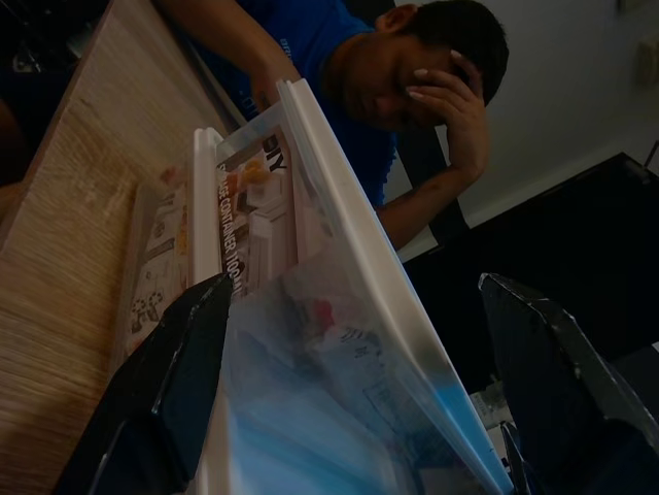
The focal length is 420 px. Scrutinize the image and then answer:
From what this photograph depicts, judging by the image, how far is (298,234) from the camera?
0.462 feet

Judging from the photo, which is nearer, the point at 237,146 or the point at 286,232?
the point at 286,232

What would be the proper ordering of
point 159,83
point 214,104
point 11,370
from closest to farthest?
point 11,370 < point 159,83 < point 214,104

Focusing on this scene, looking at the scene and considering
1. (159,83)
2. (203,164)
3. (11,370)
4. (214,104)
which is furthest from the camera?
(214,104)

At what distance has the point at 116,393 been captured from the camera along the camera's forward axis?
6.8cm

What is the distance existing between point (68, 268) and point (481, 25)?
59.9 cm

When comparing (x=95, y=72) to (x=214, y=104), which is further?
(x=214, y=104)

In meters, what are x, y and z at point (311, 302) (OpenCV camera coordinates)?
(-0.007, 0.017, 0.125)

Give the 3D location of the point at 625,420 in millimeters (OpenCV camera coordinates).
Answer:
(43, 25, 61)

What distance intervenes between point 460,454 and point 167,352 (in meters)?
0.096

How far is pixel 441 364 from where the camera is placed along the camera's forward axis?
109mm

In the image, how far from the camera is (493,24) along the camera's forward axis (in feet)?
1.888

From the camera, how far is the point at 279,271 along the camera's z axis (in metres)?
0.134

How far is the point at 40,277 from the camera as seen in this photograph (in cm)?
14.1

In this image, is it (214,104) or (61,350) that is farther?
(214,104)

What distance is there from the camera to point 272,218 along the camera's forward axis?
0.507 feet

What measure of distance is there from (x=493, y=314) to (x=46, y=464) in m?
0.126

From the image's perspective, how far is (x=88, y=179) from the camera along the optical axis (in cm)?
19.2

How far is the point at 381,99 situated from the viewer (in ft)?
1.977

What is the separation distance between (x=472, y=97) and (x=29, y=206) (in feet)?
1.749

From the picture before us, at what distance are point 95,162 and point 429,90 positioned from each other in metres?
0.457

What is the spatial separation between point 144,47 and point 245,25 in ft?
0.422

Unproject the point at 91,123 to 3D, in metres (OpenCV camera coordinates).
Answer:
(-0.127, -0.065, 0.217)
